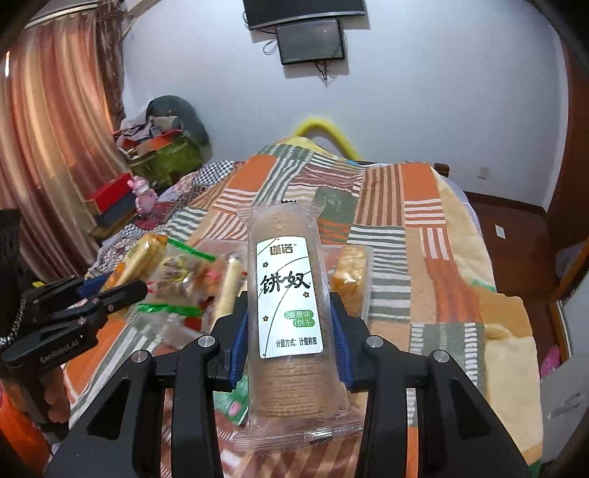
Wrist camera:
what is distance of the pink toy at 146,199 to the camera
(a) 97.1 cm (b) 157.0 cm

(a)

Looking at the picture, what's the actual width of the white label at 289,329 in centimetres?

2.4 cm

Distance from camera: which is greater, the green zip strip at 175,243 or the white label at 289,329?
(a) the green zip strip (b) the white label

(a)

